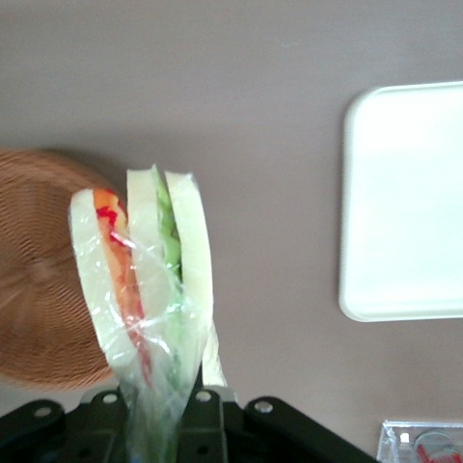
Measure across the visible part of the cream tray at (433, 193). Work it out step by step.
Actual size ~ 27.0 cm
Opposite edges: (429, 84), (429, 318)
Apparent size = 318 - 84 = 234 px
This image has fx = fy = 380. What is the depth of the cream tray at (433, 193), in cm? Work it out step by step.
Distance from the camera = focal length * actual size / apparent size = 380 * 27.0 / 234 = 43.8 cm
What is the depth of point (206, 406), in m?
0.111
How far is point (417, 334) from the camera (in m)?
0.465
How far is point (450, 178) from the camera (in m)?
0.404
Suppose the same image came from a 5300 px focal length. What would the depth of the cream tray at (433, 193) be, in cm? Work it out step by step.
Distance from the camera = focal length * actual size / apparent size = 5300 * 27.0 / 234 = 611.5 cm
